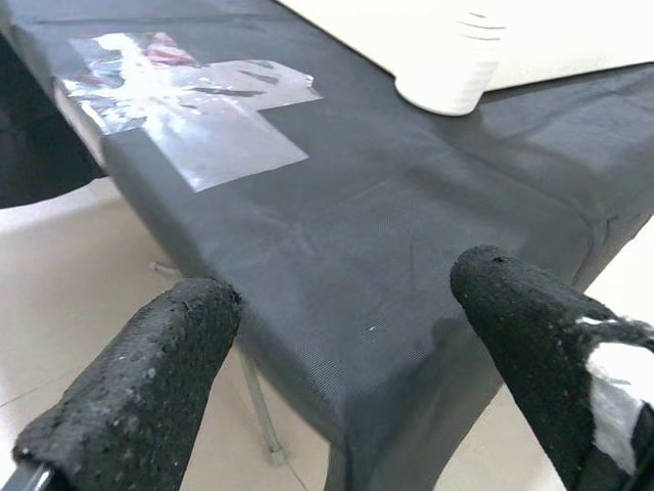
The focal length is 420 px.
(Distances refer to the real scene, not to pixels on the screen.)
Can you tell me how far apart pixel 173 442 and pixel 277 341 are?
0.238 ft

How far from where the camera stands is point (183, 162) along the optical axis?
0.204m

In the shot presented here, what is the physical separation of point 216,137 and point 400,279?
0.129m

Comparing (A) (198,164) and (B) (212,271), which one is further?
(A) (198,164)

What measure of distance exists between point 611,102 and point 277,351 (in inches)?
14.94

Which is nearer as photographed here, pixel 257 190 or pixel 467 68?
pixel 257 190

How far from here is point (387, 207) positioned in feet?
0.664

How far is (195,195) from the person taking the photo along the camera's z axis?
0.188 meters

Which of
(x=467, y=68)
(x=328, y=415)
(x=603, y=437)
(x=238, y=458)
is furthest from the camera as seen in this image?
(x=238, y=458)

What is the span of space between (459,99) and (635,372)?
0.256 m

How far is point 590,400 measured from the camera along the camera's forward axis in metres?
0.060

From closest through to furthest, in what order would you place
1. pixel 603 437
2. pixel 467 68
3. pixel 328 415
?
pixel 603 437 → pixel 328 415 → pixel 467 68

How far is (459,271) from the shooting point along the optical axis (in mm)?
106

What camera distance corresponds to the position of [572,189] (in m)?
0.242

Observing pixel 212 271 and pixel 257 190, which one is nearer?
pixel 212 271

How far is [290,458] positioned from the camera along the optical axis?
2.680 feet

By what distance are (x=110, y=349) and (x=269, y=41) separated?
0.329 m

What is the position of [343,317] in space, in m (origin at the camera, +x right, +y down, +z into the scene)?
(0.006, 0.025, 0.149)

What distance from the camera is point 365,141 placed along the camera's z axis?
0.805 feet

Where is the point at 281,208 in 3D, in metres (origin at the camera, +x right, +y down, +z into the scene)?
(-0.021, -0.018, 0.190)

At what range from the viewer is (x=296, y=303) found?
15.1 centimetres

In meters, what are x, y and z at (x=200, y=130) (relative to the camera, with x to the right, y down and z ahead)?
(-0.070, -0.064, 0.228)

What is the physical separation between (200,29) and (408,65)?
0.173 meters
